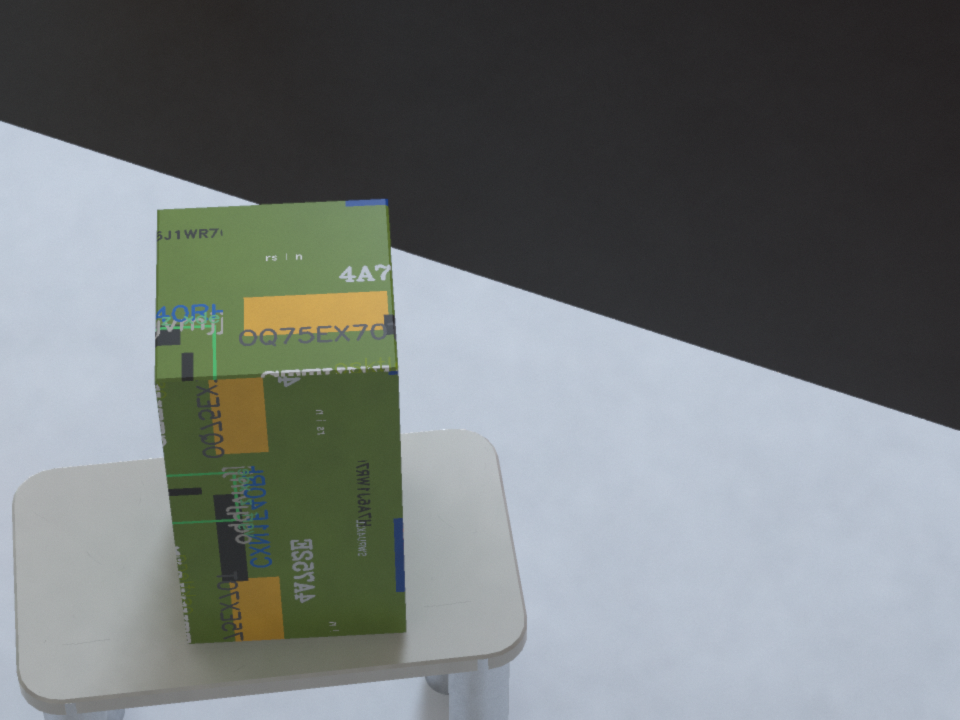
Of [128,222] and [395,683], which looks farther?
[128,222]

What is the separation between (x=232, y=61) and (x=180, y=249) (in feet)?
5.444

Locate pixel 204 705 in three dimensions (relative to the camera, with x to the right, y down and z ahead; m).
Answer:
(-0.102, 0.127, 1.048)

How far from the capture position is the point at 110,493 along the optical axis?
37.40 inches

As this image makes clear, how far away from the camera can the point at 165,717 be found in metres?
1.045

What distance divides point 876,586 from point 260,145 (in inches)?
55.07

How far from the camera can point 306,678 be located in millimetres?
900

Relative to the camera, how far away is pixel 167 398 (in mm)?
820

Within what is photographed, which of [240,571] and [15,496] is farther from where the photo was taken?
[15,496]

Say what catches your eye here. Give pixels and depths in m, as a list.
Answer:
- box (281, 419): 0.830 m

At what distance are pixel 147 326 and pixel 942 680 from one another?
358 millimetres

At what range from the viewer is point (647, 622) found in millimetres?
1074

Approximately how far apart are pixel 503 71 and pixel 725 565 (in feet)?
4.685

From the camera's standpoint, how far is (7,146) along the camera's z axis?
49.22 inches

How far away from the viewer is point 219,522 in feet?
2.831

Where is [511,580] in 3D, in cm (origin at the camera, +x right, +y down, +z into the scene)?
(1.0, 7.2, 92.5)

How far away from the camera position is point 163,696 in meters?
0.897

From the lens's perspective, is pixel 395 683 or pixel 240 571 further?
pixel 395 683
